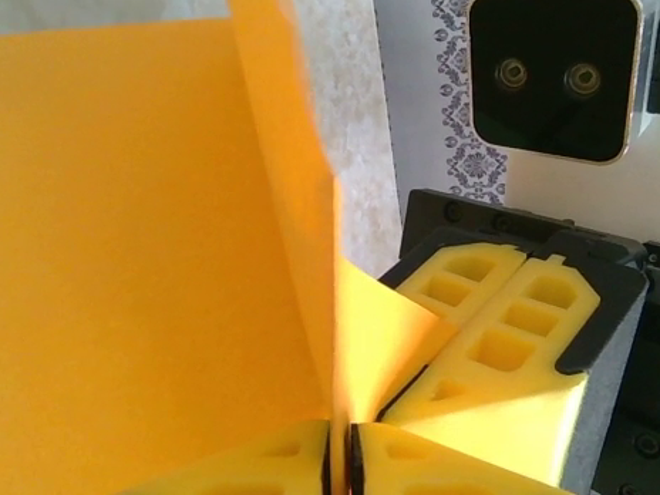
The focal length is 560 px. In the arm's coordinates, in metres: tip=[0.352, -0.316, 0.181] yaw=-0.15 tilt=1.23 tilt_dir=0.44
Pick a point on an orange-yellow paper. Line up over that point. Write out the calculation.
Orange-yellow paper: pixel (132, 316)
Going straight down, the gripper lands at: (162, 425)
Error right in the image ~ -0.002 m
Error up in the image ~ 0.021 m
Image right, in the arm's axes = (cos(yaw), sin(yaw)) = (cos(-0.15), sin(-0.15)) = (0.989, -0.149)
Image up, in the arm's axes = (-sin(yaw), cos(yaw)) = (0.149, 0.989)
Move = error right * image right + error up * image up = -0.002 * (0.989, -0.149) + 0.021 * (0.149, 0.989) = (0.001, 0.021) m
Goal = tip + move = (0.352, -0.316) + (0.001, 0.021) = (0.353, -0.295) m
Length of the move = sqrt(0.001**2 + 0.021**2) = 0.021 m
Lined up before moving (within 0.02 m)? 0.021 >= 0.02, so no
